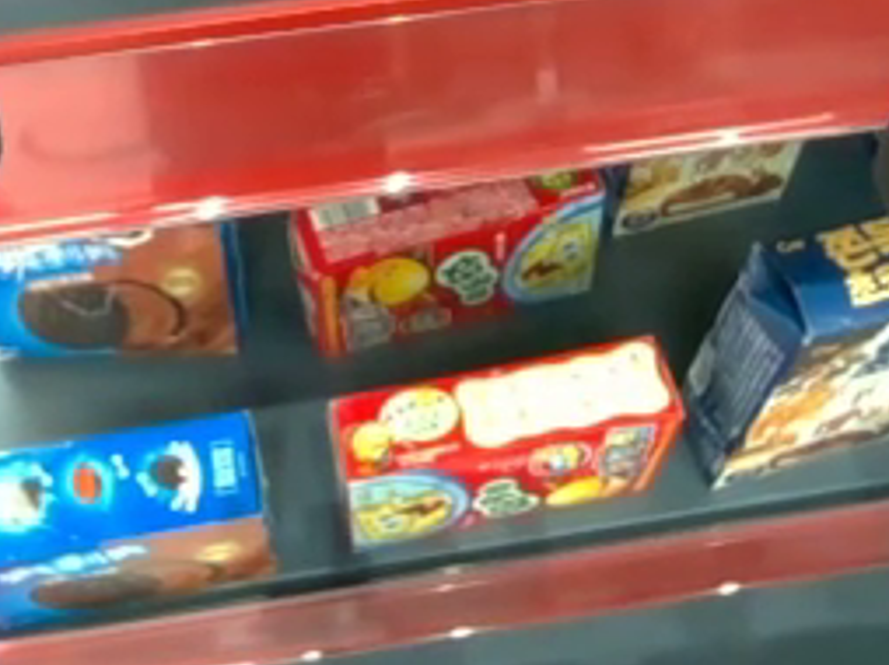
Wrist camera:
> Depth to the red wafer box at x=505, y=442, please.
Roughly 0.474 metres.
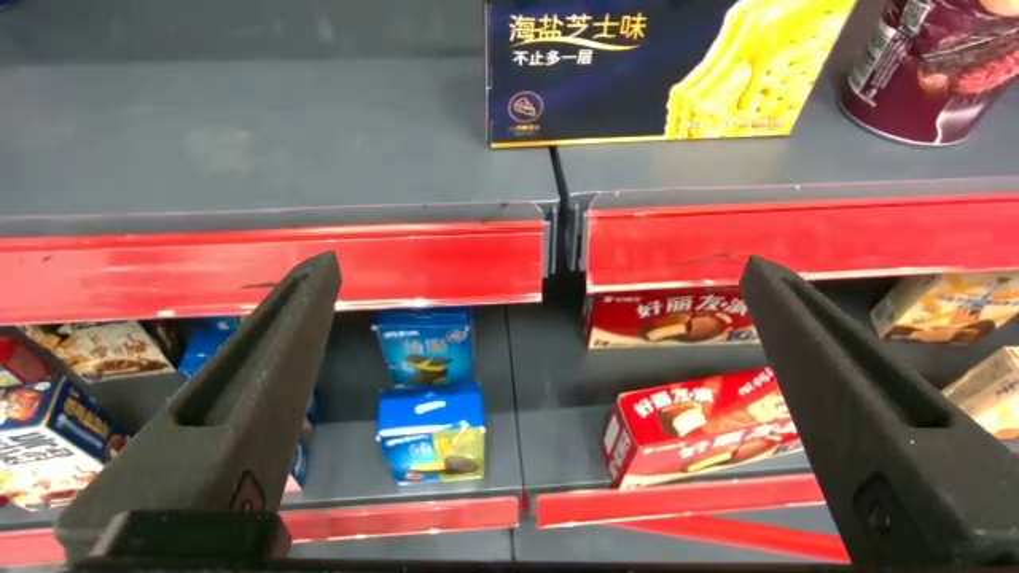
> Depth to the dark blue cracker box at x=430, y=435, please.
Roughly 0.467 metres.
